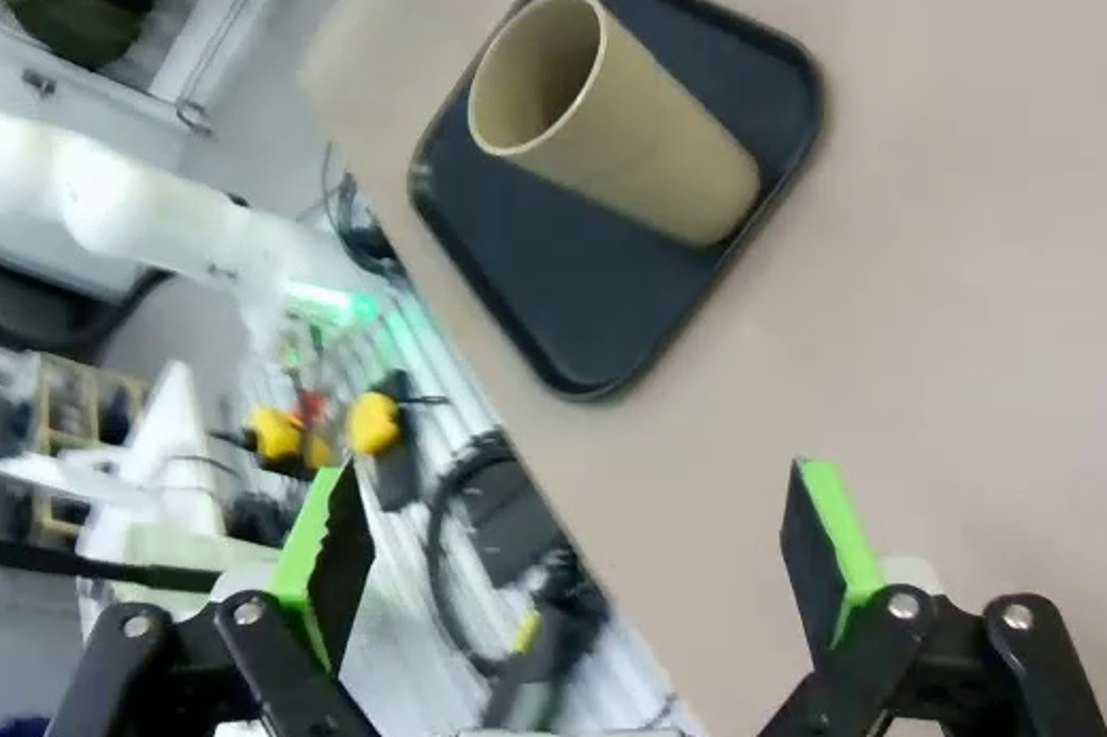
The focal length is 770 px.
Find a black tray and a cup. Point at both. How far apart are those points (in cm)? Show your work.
Black tray: at (590, 316), depth ≈ 49.4 cm
Cup: at (695, 186), depth ≈ 39.8 cm
Gap in the image plane ≈ 9.0 cm
Depth gap = 49.4 − 39.8 = 9.6 cm
Straight-line distance = √(gap in the image plane² + depth gap²) = √(9.0² + 9.6²) = 13.2 cm
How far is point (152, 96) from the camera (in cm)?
366.4
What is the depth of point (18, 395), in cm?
280.7
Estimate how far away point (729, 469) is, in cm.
39.6
